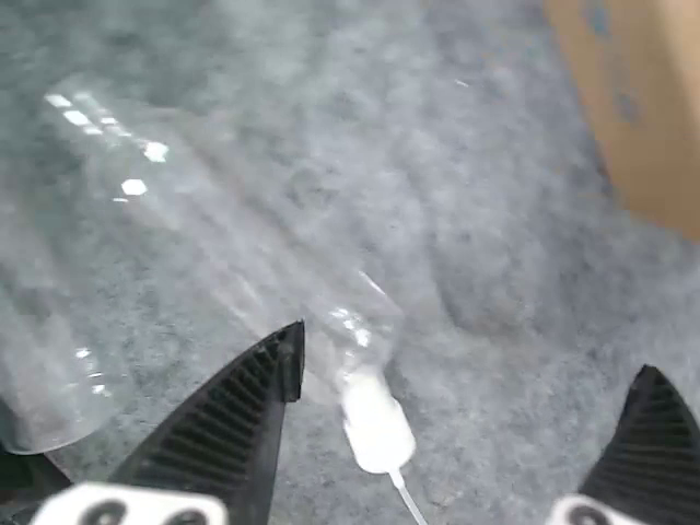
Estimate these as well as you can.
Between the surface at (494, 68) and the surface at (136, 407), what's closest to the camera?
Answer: the surface at (494, 68)
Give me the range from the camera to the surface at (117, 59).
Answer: 0.150m
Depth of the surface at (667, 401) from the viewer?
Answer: 0.096m
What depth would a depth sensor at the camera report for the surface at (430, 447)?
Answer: 0.200m
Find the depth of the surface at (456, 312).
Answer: 0.180m
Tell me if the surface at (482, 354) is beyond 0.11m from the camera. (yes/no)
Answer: yes
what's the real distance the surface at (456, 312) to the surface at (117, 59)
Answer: 0.138m
